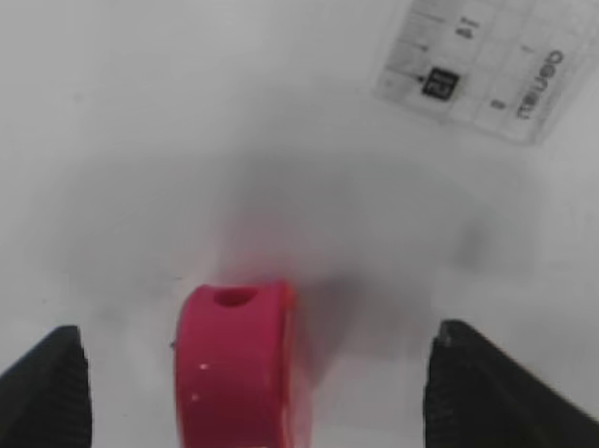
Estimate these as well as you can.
Input: Looking at this photo, what's the depth of the spot at pixel x=124, y=87? I need it in cm. Reply in plain English.
Output: Roughly 12.2 centimeters.
Input: Is the spot at pixel x=591, y=104 nearer than 20 centimeters to the camera or not? True or false?
Output: true
Input: Which has the larger distance to the camera, the spot at pixel x=0, y=404 or the spot at pixel x=37, y=167? Reply in plain English.
Output: The spot at pixel x=37, y=167, by depth.
Input: how far away is the spot at pixel x=591, y=104 from the spot at pixel x=161, y=363
I need it in cm. Reply in plain English.
Output: That's roughly 9.9 centimeters.
Input: Roughly how far is the spot at pixel x=126, y=136 from the spot at pixel x=30, y=230 in the actual scene? I need it in cm. Reply in plain English.
Output: approx 3.0 centimeters
